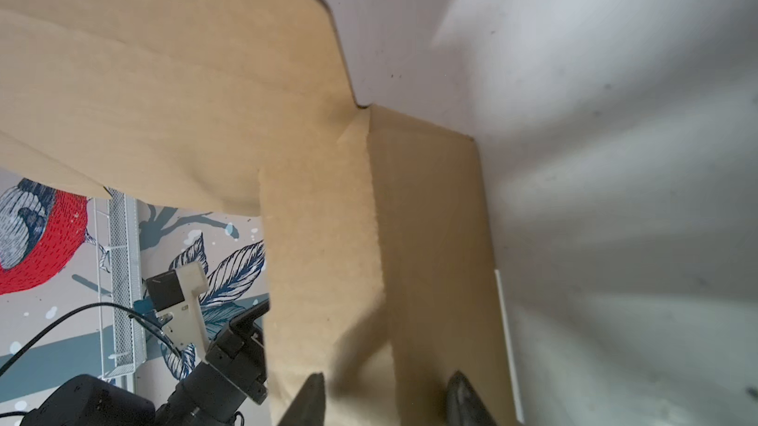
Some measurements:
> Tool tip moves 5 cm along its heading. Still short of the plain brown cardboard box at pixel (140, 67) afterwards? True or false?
False.
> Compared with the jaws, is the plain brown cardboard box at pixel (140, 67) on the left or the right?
Left.
